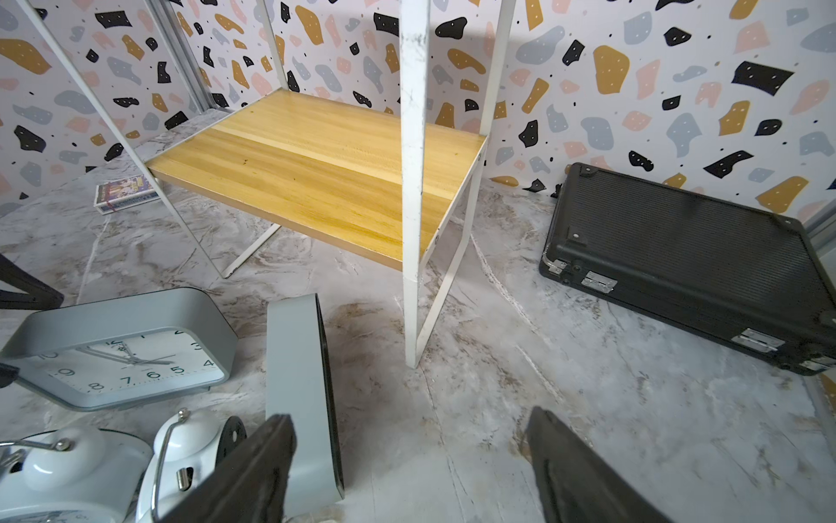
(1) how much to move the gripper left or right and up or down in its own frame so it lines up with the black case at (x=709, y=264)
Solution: 35.0 cm right; 7.1 cm down
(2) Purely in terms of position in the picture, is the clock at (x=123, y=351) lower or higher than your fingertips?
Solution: higher
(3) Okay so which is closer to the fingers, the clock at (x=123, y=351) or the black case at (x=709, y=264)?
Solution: the clock
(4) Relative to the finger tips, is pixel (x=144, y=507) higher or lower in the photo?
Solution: lower
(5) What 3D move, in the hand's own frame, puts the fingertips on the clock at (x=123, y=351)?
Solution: 26.6 cm left; 10.1 cm down; 13.9 cm forward
